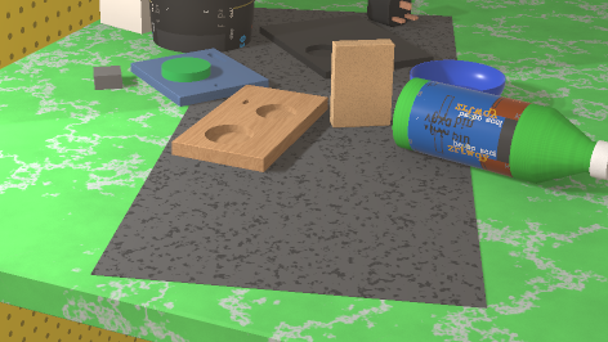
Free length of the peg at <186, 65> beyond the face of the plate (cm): 1.0
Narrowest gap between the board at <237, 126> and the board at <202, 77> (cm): 0.7
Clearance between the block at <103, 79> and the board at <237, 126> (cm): 12.8
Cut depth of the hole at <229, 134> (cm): 0.8
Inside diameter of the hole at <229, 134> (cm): 4.4
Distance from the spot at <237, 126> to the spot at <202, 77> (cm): 13.5
